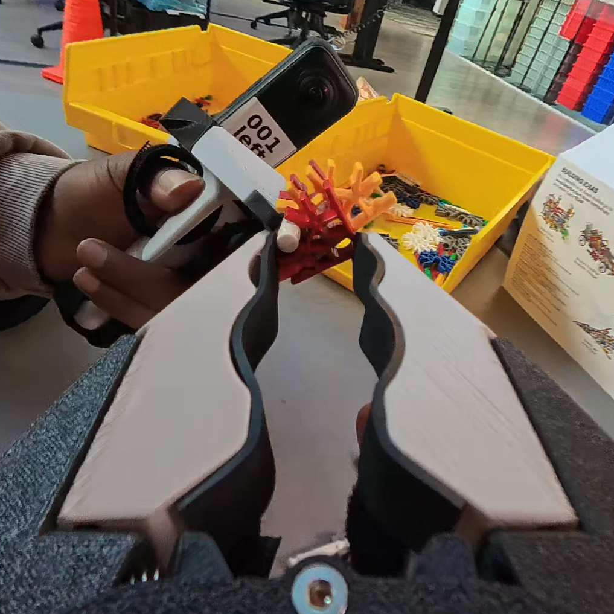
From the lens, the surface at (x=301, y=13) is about 3.778 metres away.
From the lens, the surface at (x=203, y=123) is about 0.190 metres away.
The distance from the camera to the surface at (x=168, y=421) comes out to 0.078 metres.
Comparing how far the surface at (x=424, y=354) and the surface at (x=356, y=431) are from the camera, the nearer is the surface at (x=424, y=354).
